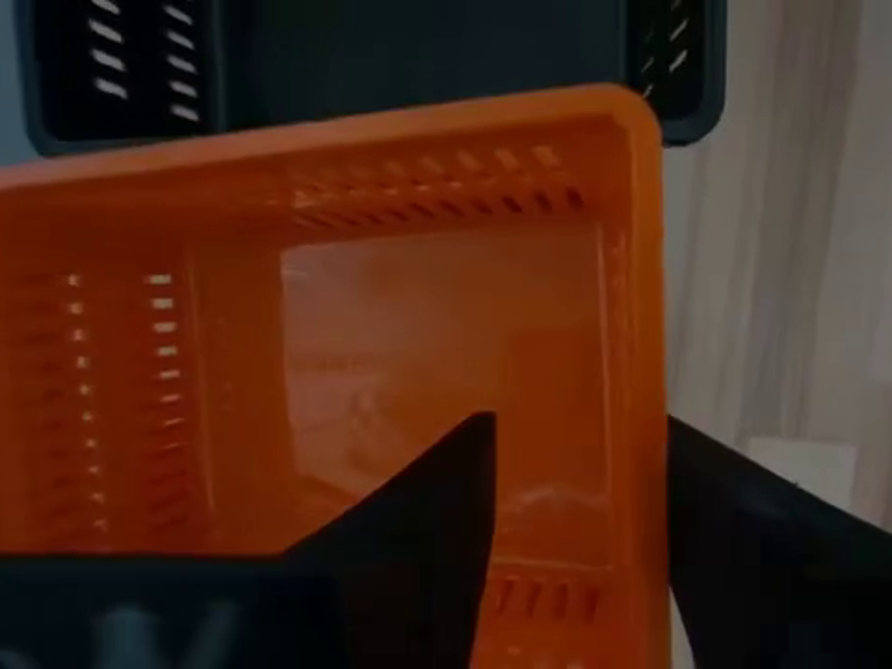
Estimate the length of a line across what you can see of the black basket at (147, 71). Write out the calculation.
Physical size ~ 15.2 cm
Opposite edges: (25, 77), (721, 77)
Apparent size = 721 - 25 = 696 px
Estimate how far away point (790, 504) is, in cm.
7.1
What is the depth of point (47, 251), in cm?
13.7
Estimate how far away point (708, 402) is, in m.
0.230
